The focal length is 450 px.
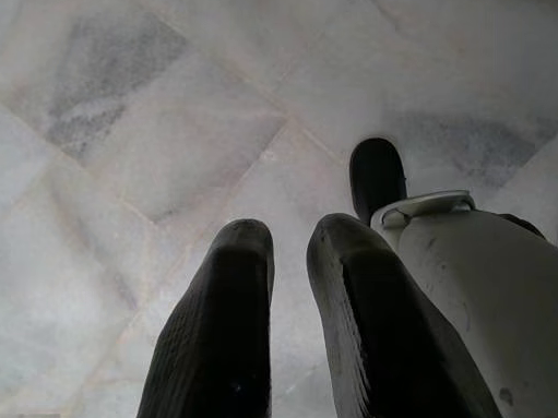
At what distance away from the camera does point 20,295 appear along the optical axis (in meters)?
0.719

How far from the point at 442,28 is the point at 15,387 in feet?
2.863

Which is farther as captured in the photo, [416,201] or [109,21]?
[109,21]

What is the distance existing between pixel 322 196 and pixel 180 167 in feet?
0.705

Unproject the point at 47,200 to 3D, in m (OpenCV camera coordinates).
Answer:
(-0.367, -0.014, 0.693)

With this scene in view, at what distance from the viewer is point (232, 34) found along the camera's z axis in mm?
633

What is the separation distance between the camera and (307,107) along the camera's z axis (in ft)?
2.086

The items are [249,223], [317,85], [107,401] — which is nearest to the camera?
[249,223]

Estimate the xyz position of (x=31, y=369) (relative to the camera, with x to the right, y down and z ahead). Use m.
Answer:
(-0.416, 0.270, 0.734)

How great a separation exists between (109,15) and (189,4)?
12.3 centimetres

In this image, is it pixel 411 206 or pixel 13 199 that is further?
pixel 13 199

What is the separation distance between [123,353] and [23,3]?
56.6 cm

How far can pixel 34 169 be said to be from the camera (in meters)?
0.689

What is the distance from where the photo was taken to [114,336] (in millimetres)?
709

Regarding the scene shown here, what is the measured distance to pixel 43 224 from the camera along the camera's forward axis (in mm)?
699

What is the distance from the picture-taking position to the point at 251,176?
655 mm

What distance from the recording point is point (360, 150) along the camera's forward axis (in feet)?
2.068

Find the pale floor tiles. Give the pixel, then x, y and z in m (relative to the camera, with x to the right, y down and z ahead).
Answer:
(102, 159), at (-0.272, -0.076, 0.675)
